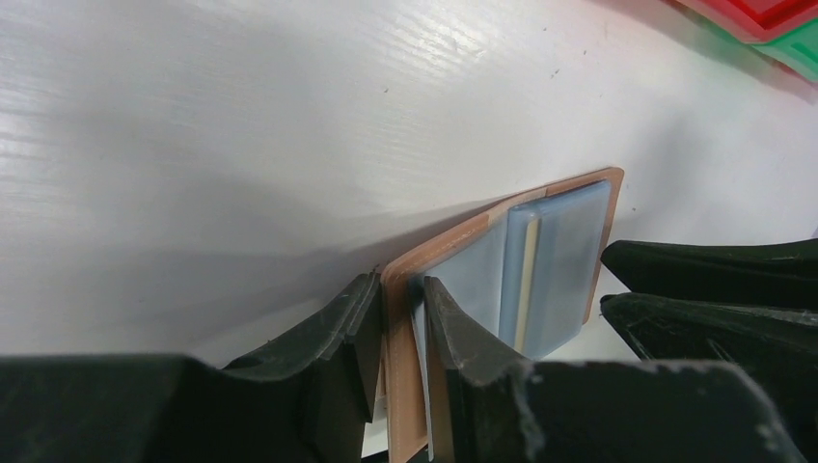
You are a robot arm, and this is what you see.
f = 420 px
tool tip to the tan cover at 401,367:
0.041 metres.
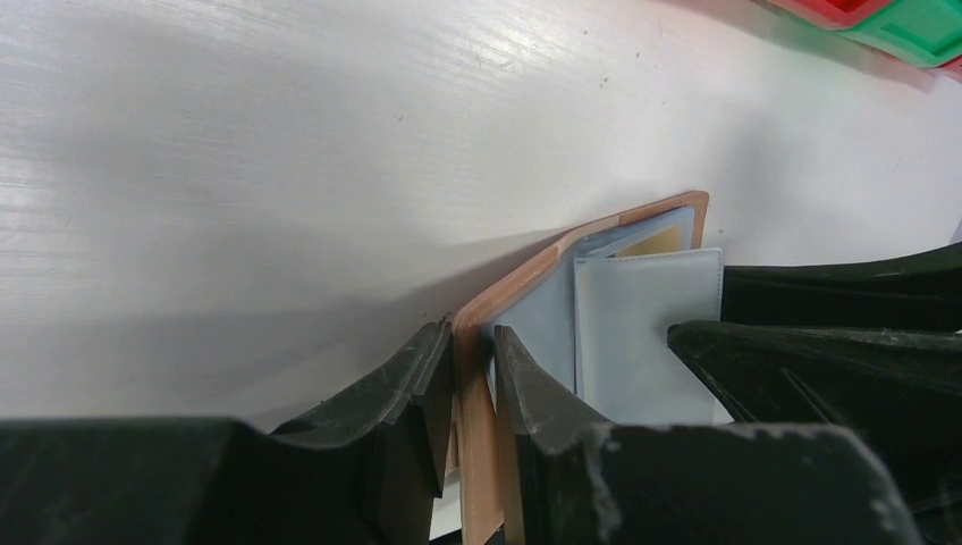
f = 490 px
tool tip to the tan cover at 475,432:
0.032 metres.
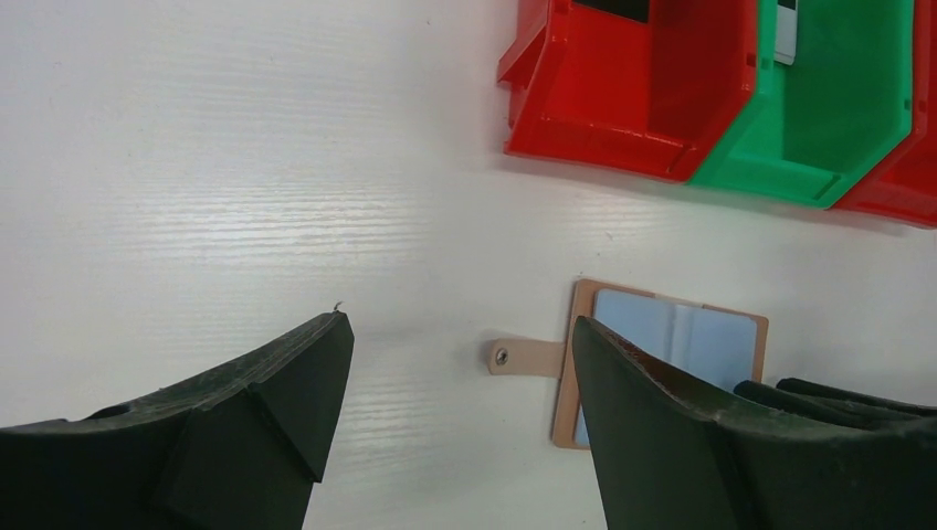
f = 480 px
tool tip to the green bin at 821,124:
0.324 metres.
